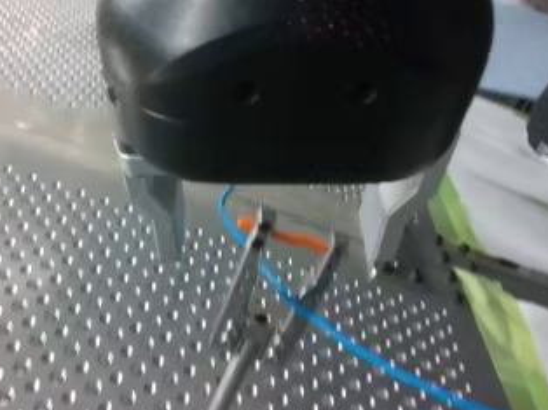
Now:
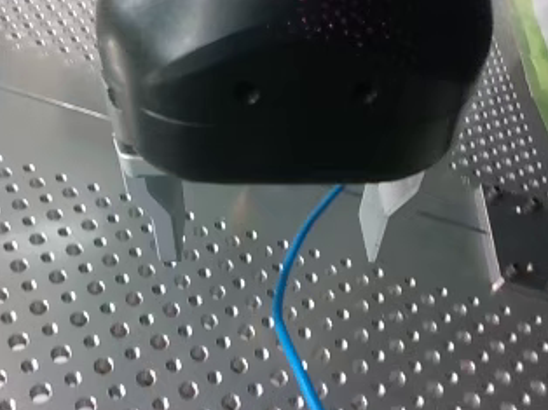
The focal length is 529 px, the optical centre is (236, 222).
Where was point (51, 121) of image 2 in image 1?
[46, 148]
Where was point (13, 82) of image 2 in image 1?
[15, 120]
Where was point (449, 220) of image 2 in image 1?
[341, 232]
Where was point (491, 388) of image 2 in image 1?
[363, 332]
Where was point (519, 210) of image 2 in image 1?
hidden
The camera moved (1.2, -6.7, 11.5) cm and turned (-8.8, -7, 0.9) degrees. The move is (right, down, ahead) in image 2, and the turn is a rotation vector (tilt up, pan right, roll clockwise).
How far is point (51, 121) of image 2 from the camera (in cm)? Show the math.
Match in image 1: (46, 148)
Lens distortion: small
Without the rotation = (46, 148) rotated by (8.8, 7, -0.9) degrees = (110, 69)
Shift in x = 110 − 51 = 59 px
Pixels from centre = 110 − 236 = -126 px
Depth = (focal length × move right − pixels from centre × move ahead) ÷ shift = (529 × 1.2 − (-126) × 11.5) ÷ 59 = (634.8 − (-1449)) ÷ 59 = 2083.8 ÷ 59 = 35.3 cm
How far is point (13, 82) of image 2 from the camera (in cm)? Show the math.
Match in image 1: (15, 120)
Lens distortion: small
Without the rotation = (15, 120) rotated by (8.8, 7, -0.9) degrees = (78, 42)
Shift in x = 78 − 13 = 65 px
Pixels from centre = 78 − 236 = -158 px
Depth = (focal length × move right − pixels from centre × move ahead) ÷ shift = (529 × 1.2 − (-158) × 11.5) ÷ 65 = (634.8 − (-1817)) ÷ 65 = 2451.8 ÷ 65 = 37.7 cm
